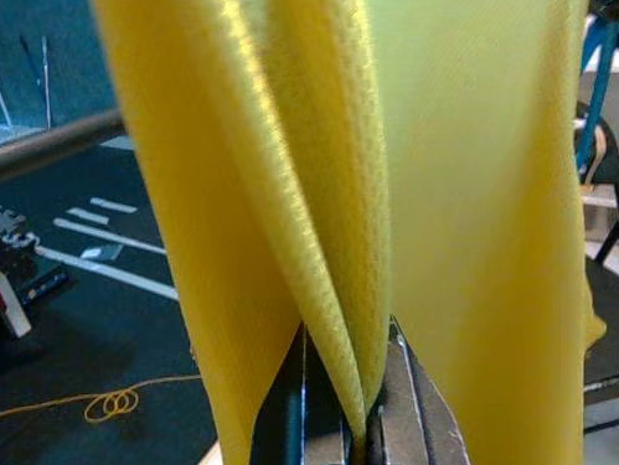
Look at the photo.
the point at (335, 336) distance from the point at (380, 283) (centimeters):
1.0
the point at (339, 241) range from camera (centimeters):
6.9
camera range to the point at (240, 316) (centimeters):
9.0
the point at (406, 463) distance to camera (centimeters):
6.4
depth of the point at (380, 283) (centimeters):
7.1
